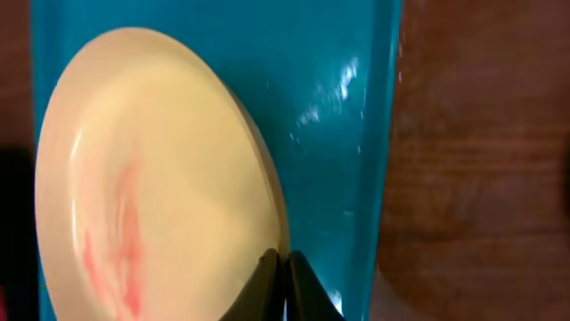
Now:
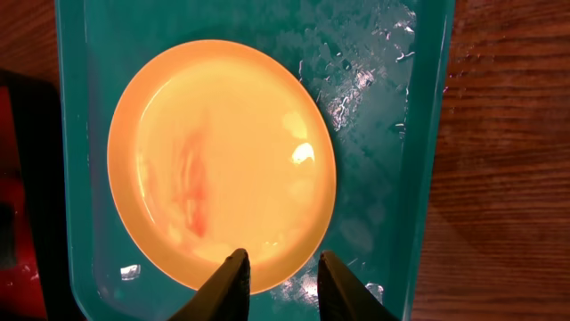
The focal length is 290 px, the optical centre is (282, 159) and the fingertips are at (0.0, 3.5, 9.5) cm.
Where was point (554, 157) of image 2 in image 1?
[463, 238]
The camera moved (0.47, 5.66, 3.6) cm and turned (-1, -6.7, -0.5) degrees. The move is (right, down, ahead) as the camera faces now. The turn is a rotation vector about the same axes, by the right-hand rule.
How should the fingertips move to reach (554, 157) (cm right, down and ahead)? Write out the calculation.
Match in image 1: (463, 238)
Lens distortion: small
Corrected for the turn = (463, 238) rotated by (1, 6.7, 0.5) degrees = (512, 241)
Parallax in y = 241 - 157 = 84 px
Pixels from centre = 241 - 159 = 82 px
Depth = (focal length * move down - pixels from centre * move ahead) / parallax = (290 * 5.66 - 82 * 3.6) / 84 = (1641.4 - 295.2) / 84 = 1346.2 / 84 = 16.0 cm
Right of the camera ≈ 15.2 cm
Down from the camera ≈ -0.1 cm
From the fingertips = (right, down, depth) - fingertips = (15.2, -0.1, 16.0) - (0.0, 3.5, 9.5) = (15.2, -3.6, 6.5) cm
Between the fingers? no
